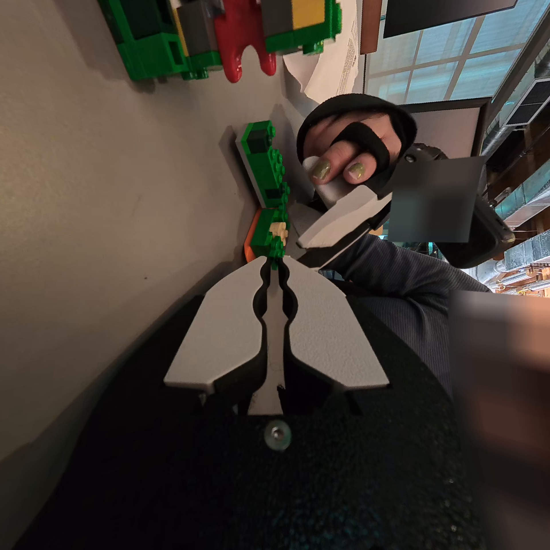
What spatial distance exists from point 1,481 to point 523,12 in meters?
5.323

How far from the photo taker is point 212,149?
0.112m

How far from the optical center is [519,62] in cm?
322.2

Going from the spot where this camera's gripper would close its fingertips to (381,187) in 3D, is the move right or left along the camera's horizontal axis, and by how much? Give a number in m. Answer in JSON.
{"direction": "right", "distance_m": 0.067}

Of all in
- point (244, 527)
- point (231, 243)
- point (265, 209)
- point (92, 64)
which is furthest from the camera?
point (265, 209)

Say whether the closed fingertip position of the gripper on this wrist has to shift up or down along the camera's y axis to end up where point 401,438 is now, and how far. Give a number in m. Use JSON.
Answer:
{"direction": "down", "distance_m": 0.044}

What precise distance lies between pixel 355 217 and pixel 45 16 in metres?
0.140

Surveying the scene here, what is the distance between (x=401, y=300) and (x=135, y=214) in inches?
18.08

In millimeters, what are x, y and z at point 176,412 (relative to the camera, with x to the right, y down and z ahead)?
(-24, 34, 57)

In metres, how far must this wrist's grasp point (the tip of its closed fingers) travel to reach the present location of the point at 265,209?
0.041

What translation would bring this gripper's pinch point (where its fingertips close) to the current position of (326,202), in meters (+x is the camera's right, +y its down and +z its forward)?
(0.033, -0.038, 0.006)

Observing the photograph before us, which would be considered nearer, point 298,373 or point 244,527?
point 244,527

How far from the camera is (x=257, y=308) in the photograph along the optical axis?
9.6cm

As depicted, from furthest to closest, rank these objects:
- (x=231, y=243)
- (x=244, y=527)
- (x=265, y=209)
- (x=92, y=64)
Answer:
1. (x=265, y=209)
2. (x=231, y=243)
3. (x=92, y=64)
4. (x=244, y=527)

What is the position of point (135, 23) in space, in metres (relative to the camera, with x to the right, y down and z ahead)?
(-0.037, -0.067, 0.062)

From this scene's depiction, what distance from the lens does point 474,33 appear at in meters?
3.101

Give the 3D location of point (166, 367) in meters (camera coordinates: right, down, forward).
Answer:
(-0.032, 0.027, 0.067)

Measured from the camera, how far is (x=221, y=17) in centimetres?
6.6

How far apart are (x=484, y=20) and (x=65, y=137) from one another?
5.147 m

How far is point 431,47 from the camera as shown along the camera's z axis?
330.9cm

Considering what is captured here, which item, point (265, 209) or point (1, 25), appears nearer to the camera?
point (1, 25)

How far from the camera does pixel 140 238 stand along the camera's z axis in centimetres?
7.7

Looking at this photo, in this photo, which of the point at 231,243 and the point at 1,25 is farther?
the point at 231,243

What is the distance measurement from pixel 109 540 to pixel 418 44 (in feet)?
16.733

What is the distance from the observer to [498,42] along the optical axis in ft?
10.351

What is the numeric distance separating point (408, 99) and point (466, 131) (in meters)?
4.604

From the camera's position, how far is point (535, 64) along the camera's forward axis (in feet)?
9.058
